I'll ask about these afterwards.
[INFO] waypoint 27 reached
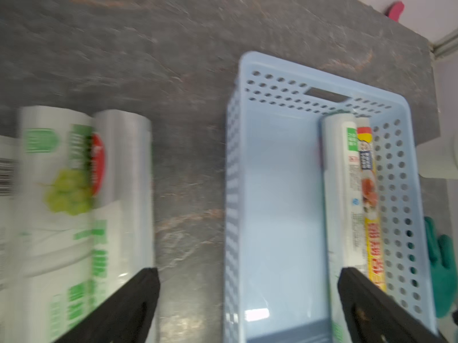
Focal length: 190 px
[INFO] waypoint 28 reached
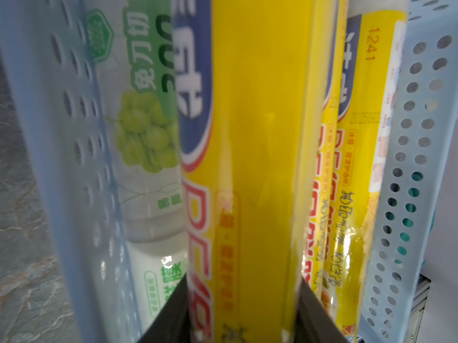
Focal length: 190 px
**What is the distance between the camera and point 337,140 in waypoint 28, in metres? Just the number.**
0.12

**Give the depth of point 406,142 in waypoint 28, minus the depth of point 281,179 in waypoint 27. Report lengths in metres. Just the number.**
-0.09

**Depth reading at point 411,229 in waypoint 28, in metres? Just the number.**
0.18

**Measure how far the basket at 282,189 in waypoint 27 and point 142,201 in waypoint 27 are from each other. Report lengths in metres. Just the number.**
0.18

